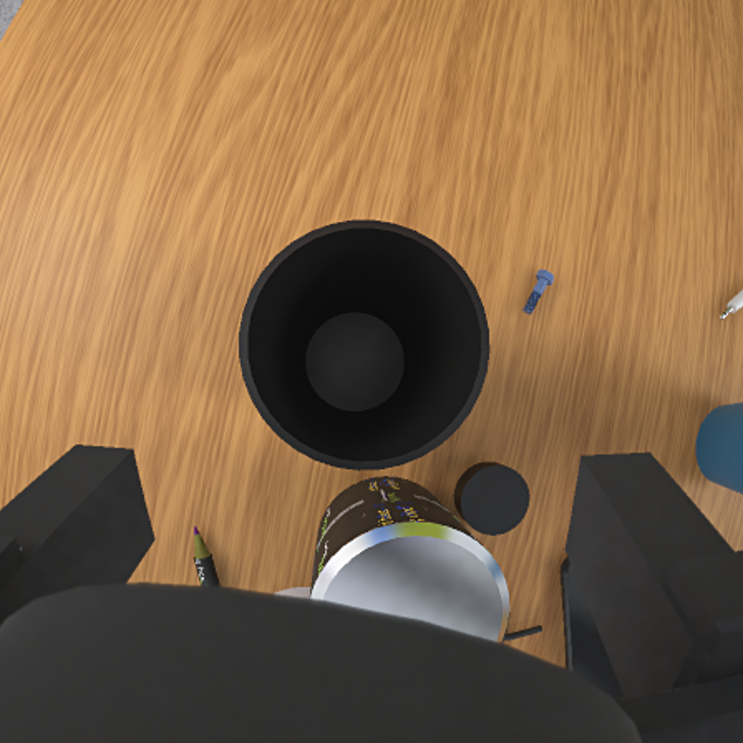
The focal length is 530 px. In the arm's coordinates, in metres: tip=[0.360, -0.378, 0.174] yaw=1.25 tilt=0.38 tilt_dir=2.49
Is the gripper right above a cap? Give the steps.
Cap: pixel (491, 498)
Spot straight below the gripper: (344, 448)
Gap right in the picture: about 0.078 m
Gap up in the picture: about -0.036 m
Picture right, in the arm's axes = (cos(yaw), sin(yaw)) = (cos(1.25), sin(1.25)) = (0.315, 0.949)
Picture up, in the arm's axes = (-sin(yaw), cos(yaw)) = (-0.949, 0.315)
Move = gap right * picture right + gap up * picture up = 0.078 * (0.315, 0.949) + (-0.036) * (-0.949, 0.315) = (0.059, 0.063) m
Target = tip + move = (0.360, -0.378) + (0.059, 0.063) = (0.419, -0.315) m
Length of the move = sqrt(0.059^2 + 0.063^2) = 0.086 m
Lined up (within 0.02 m)? 0.086 >= 0.02, so no
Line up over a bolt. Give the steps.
Bolt: pixel (538, 291)
Spot straight below the gripper: (344, 448)
Gap right in the picture: about 0.108 m
Gap up in the picture: about 0.077 m
Picture right, in the arm's axes = (cos(yaw), sin(yaw)) = (cos(1.25), sin(1.25)) = (0.315, 0.949)
Picture up, in the arm's axes = (-sin(yaw), cos(yaw)) = (-0.949, 0.315)
Move = gap right * picture right + gap up * picture up = 0.108 * (0.315, 0.949) + 0.077 * (-0.949, 0.315) = (-0.039, 0.127) m
Target = tip + move = (0.360, -0.378) + (-0.039, 0.127) = (0.321, -0.251) m
Length of the move = sqrt((-0.039)^2 + 0.127^2) = 0.133 m
Lined up before the move (within 0.02 m)? 0.133 >= 0.02, so no
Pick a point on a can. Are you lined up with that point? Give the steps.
Can: pixel (407, 559)
Spot straight below the gripper: (344, 448)
Gap right in the picture: about 0.021 m
Gap up in the picture: about -0.037 m
Picture right, in the arm's axes = (cos(yaw), sin(yaw)) = (cos(1.25), sin(1.25)) = (0.315, 0.949)
Picture up, in the arm's axes = (-sin(yaw), cos(yaw)) = (-0.949, 0.315)
Move = gap right * picture right + gap up * picture up = 0.021 * (0.315, 0.949) + (-0.037) * (-0.949, 0.315) = (0.042, 0.008) m
Target = tip + move = (0.360, -0.378) + (0.042, 0.008) = (0.402, -0.370) m
Length of the move = sqrt(0.042^2 + 0.008^2) = 0.043 m
Lined up (within 0.02 m)? 0.043 >= 0.02, so no
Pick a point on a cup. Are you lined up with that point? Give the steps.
Cup: pixel (364, 345)
Spot straight below the gripper: (344, 448)
Gap right in the picture: about 0.011 m
Gap up in the picture: about 0.045 m
Picture right, in the arm's axes = (cos(yaw), sin(yaw)) = (cos(1.25), sin(1.25)) = (0.315, 0.949)
Picture up, in the arm's axes = (-sin(yaw), cos(yaw)) = (-0.949, 0.315)
Move = gap right * picture right + gap up * picture up = 0.011 * (0.315, 0.949) + 0.045 * (-0.949, 0.315) = (-0.039, 0.025) m
Target = tip + move = (0.360, -0.378) + (-0.039, 0.025) = (0.321, -0.353) m
Length of the move = sqrt((-0.039)^2 + 0.025^2) = 0.046 m
Lined up (within 0.02 m)? 0.046 >= 0.02, so no
